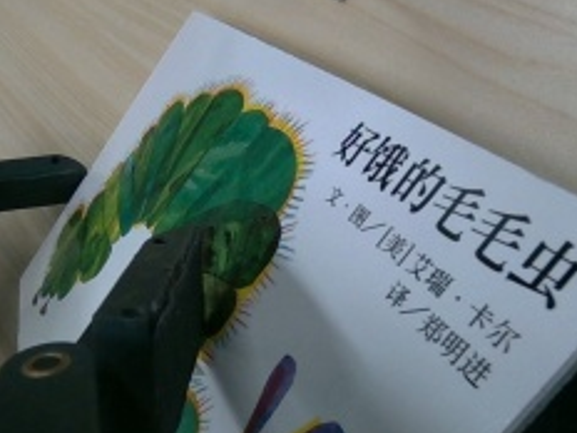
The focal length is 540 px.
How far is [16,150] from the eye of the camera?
0.260 metres

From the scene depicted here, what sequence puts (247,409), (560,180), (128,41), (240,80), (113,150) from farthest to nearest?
(128,41) → (113,150) → (240,80) → (560,180) → (247,409)

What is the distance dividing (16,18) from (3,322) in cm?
15.7

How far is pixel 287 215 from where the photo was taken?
4.40 inches

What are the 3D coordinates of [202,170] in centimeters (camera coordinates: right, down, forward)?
(-2.6, -1.4, 16.3)

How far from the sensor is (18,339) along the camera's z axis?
0.767 ft

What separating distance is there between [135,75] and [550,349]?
0.207 meters

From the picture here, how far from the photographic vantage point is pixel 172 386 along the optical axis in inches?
3.25

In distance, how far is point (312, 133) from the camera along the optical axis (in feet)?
0.403

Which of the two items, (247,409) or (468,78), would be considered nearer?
(247,409)

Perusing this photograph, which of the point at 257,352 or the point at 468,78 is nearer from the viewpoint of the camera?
the point at 257,352

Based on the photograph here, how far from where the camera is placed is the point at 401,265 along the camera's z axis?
0.084 meters

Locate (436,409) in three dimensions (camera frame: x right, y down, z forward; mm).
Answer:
(20, 25, 71)

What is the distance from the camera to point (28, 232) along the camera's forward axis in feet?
0.802

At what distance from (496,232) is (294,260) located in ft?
0.124

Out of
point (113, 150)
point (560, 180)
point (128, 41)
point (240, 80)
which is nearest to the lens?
point (560, 180)

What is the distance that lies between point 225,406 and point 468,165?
0.058 m

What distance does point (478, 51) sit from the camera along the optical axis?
165mm

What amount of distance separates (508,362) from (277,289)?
44 millimetres

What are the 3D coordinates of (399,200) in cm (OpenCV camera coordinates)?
(1.8, -0.3, 8.9)

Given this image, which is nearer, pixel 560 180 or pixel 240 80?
pixel 560 180

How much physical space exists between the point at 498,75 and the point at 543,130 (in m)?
0.022

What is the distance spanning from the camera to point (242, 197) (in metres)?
0.134
